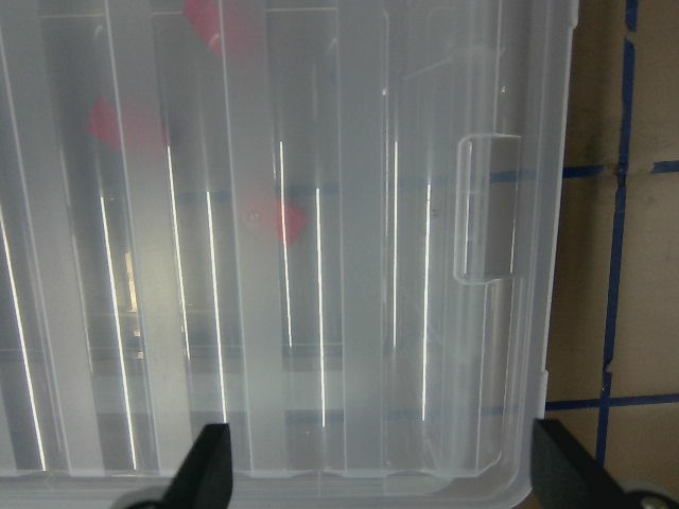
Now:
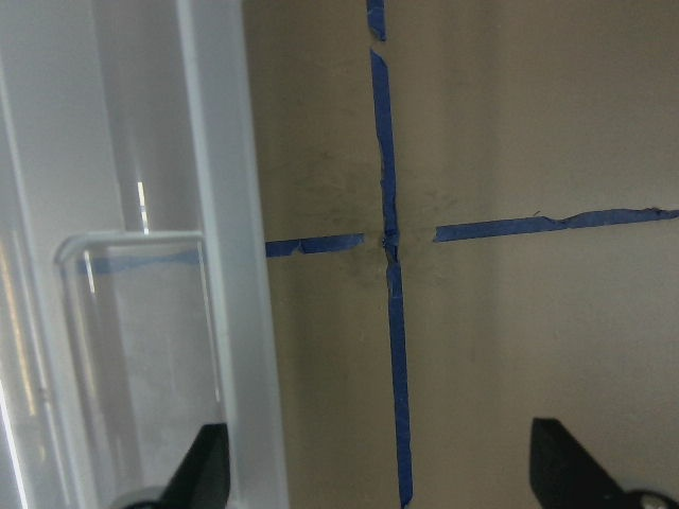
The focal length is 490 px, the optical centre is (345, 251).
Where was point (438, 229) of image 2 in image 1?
[655, 164]
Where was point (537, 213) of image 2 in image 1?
out of view
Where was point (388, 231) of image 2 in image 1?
[621, 164]
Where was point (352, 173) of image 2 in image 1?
[602, 122]
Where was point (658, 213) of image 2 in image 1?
out of view
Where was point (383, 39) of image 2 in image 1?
[634, 30]
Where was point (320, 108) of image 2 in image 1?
[586, 76]
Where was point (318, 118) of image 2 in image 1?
[584, 83]
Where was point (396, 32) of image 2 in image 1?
[643, 25]
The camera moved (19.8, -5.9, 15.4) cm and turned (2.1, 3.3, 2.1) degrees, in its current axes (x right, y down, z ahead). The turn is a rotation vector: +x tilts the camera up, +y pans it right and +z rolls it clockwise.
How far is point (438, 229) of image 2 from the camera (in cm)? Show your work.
Same point in image 1: (655, 164)
Lens distortion: small
With the camera's turn undone = (655, 164) rotated by (-2.1, -3.3, -2.1) degrees = (612, 175)
Disparity in x = 612 - 438 = 174 px
Pixels from centre = 612 - 345 = 267 px
Depth = (focal length × move right - pixels from centre × move ahead) / disparity = (490 × 19.8 - 267 × 15.4) / 174 = (9702 - 4111.8) / 174 = 5590.2 / 174 = 32.1 cm
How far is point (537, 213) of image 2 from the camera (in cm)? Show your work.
Same point in image 1: out of view, so can't triangulate
Estimated depth ≈ 31.8 cm
